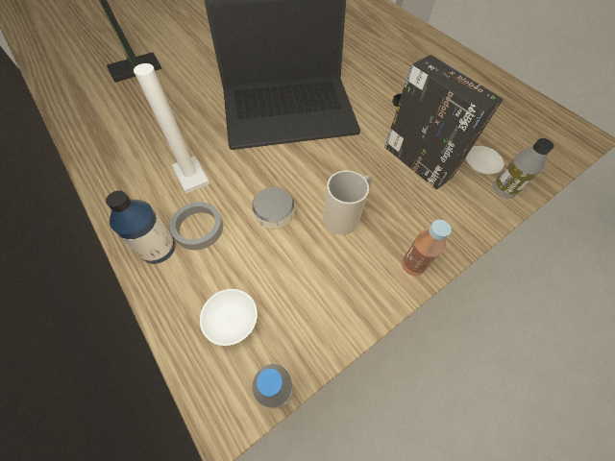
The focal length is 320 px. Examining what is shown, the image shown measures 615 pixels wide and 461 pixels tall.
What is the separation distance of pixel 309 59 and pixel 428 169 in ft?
1.396

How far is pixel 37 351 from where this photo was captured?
0.428 m

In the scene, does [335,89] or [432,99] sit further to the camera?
[335,89]

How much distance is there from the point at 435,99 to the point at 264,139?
37.9 cm

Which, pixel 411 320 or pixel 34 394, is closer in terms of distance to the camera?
pixel 34 394

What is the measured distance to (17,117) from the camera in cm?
99.1

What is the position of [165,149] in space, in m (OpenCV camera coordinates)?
(-0.333, -0.191, 0.751)

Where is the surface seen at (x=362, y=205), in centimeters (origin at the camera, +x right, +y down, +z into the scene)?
(10.0, -4.6, 57.7)

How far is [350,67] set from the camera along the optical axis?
0.927m

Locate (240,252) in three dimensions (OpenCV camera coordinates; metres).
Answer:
(-0.130, 0.042, 0.622)

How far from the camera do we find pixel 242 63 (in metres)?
0.808

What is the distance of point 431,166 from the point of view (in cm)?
68.3

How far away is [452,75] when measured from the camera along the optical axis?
0.575 meters

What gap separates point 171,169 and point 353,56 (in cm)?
63.1

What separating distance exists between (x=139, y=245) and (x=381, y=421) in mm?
941

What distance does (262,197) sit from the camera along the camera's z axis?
2.119ft

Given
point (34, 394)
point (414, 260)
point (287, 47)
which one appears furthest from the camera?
point (287, 47)

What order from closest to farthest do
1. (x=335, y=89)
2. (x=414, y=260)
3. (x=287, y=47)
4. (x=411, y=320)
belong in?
(x=414, y=260)
(x=287, y=47)
(x=335, y=89)
(x=411, y=320)

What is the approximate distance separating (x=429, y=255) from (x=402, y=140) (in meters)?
0.302

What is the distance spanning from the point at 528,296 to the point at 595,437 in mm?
475

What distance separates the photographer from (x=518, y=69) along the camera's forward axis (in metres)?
2.026

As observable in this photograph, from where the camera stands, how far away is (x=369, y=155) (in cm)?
75.8
